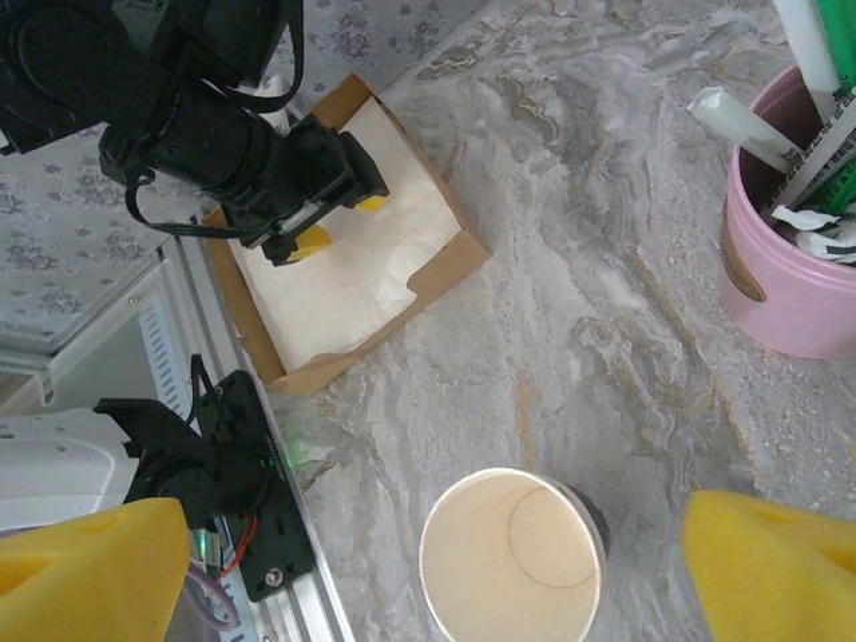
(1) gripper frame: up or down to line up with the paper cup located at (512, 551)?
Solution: down
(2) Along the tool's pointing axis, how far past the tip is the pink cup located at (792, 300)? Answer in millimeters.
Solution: 148 millimeters
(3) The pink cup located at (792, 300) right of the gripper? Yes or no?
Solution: yes
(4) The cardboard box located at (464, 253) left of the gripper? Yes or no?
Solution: no
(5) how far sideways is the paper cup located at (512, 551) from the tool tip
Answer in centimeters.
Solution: 5.4 centimeters right
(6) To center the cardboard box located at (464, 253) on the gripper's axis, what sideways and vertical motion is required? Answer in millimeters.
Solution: 27 millimeters right / 51 millimeters down
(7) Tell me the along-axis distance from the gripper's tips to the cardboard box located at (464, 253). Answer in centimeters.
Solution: 31.4 centimeters
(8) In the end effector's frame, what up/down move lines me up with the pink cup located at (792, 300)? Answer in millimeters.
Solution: 20 millimeters down
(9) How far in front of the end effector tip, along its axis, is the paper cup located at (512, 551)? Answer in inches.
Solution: 6.9 inches
